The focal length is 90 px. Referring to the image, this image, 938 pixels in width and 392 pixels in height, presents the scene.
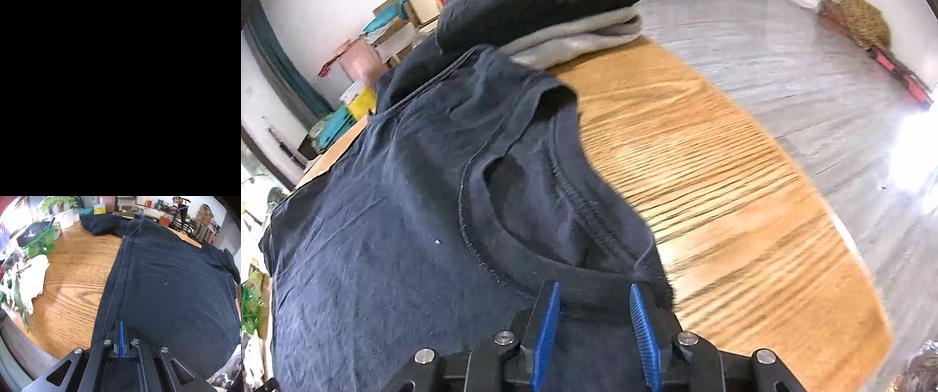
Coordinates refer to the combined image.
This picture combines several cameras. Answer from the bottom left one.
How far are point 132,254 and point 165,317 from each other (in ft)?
0.555

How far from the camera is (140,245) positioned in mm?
226

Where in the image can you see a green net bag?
(41,241)

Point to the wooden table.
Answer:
[75,286]

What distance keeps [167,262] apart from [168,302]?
11.7 centimetres

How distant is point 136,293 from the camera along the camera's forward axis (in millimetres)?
178

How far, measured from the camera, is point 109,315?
161mm

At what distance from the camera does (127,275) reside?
0.627ft

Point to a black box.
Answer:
(32, 232)

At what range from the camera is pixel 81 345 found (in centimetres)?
13.9

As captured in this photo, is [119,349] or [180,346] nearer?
[119,349]

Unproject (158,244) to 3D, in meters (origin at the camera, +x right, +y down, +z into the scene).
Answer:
(0.123, -0.174, 0.234)

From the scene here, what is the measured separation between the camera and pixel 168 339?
146 millimetres

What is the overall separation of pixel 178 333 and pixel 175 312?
0.142 ft

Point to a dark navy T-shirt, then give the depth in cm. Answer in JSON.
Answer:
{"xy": [173, 286], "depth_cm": 19.0}

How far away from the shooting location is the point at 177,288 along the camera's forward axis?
0.619 feet

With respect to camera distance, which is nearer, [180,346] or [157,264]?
[180,346]

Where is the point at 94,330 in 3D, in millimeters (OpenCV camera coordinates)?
(-43, 54, 153)

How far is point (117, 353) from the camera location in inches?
2.79

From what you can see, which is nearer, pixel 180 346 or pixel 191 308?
pixel 180 346

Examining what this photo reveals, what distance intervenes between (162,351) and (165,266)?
21.2 cm
